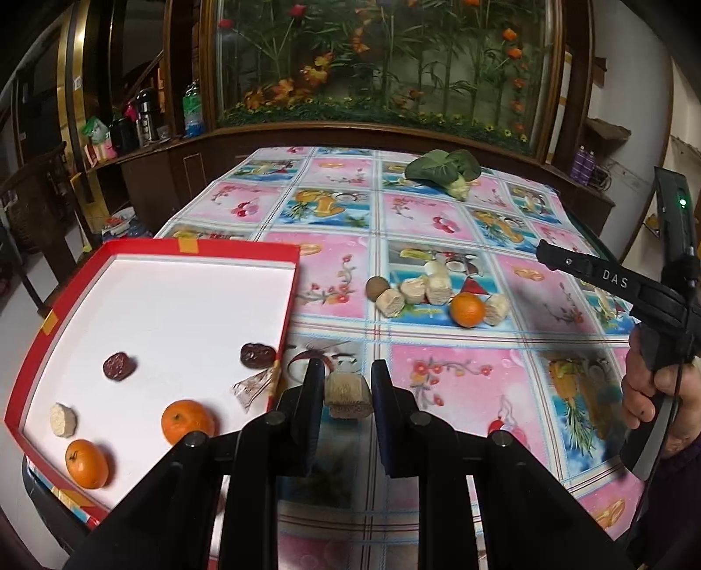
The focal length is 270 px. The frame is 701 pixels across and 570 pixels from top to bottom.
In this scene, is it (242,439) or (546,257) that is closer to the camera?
(242,439)

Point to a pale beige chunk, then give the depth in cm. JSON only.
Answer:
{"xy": [348, 397], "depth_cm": 10.6}

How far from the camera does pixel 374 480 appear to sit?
0.433 ft

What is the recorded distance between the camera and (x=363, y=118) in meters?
1.101

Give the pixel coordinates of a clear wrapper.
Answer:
(256, 388)

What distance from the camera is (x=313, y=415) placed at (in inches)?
3.29

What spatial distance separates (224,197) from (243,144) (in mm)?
1017

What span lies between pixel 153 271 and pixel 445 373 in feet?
0.983

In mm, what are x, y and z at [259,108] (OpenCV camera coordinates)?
(-440, -936, 1052)

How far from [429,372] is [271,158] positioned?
0.547 m

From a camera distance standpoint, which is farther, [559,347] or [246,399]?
[559,347]

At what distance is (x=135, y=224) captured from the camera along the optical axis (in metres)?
1.187

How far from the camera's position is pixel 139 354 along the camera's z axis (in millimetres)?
167

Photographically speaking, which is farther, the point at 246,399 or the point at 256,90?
the point at 256,90

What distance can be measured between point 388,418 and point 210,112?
5.012ft

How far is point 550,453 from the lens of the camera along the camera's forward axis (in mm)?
133

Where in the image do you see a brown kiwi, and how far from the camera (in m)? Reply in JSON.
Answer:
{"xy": [378, 287], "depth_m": 0.228}

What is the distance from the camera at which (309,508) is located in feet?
0.384

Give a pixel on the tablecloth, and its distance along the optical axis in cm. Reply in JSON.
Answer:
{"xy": [460, 382], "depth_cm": 18.3}

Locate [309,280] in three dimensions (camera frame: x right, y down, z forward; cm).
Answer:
(-3.7, -1.5, 25.7)

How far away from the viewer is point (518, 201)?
18.51 inches
